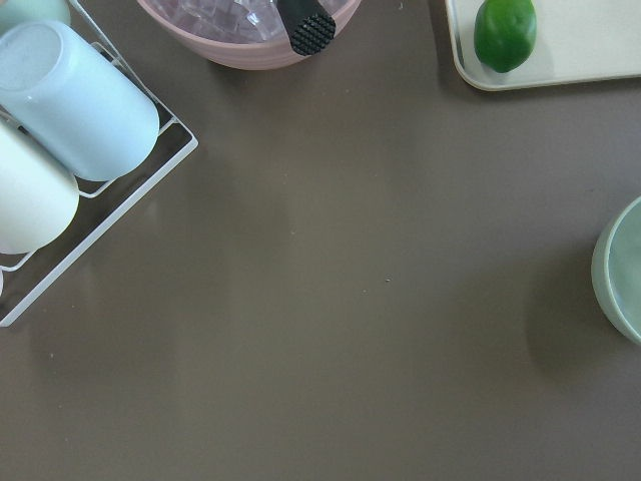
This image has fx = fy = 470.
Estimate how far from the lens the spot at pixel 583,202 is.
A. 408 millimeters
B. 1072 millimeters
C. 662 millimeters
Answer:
A
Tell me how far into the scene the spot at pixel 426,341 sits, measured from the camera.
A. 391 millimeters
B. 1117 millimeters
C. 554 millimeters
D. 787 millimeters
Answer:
A
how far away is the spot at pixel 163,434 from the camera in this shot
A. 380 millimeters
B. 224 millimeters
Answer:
A
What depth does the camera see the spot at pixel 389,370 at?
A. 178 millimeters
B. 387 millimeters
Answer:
B
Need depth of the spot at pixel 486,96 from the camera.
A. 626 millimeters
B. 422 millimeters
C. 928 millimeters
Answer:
B
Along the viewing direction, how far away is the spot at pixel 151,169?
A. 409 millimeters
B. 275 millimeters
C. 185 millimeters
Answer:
A
